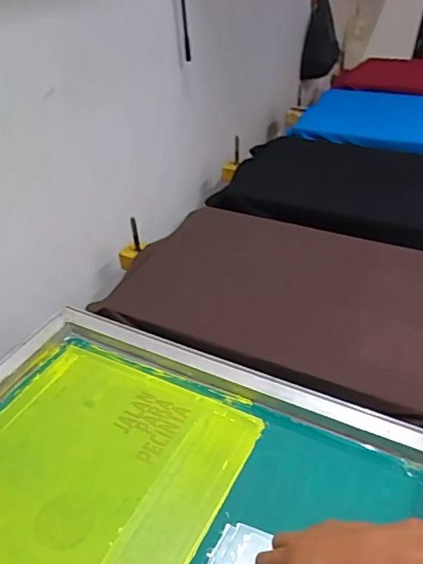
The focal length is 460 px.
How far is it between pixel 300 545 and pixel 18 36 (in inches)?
44.72

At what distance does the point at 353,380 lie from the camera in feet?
2.31

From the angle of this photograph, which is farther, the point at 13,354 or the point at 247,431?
the point at 13,354

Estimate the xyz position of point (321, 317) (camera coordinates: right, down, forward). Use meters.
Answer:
(0.197, 0.071, 0.827)

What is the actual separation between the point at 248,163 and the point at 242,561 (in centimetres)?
114.4

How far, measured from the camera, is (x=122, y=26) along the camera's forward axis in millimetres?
1106

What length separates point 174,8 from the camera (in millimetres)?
1137

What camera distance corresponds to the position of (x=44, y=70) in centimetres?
114.1

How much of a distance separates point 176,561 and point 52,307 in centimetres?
88.4

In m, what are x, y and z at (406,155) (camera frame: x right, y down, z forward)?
(0.563, -0.343, 1.431)

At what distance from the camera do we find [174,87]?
127.6 centimetres

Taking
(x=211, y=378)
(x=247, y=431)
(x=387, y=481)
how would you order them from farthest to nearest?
1. (x=211, y=378)
2. (x=247, y=431)
3. (x=387, y=481)

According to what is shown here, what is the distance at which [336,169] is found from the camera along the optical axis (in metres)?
1.46

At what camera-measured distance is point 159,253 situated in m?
1.01

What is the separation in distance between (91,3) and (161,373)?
793 millimetres

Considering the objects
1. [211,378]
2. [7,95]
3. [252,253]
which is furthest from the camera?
[7,95]

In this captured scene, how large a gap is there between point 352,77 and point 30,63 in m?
1.28

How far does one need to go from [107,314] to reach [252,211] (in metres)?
0.45

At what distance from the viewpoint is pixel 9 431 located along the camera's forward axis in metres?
0.61

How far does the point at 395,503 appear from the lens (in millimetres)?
512

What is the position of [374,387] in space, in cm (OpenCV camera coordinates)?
(24.5, 16.3, 67.4)

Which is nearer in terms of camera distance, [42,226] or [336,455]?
[336,455]

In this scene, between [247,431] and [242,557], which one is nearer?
[242,557]
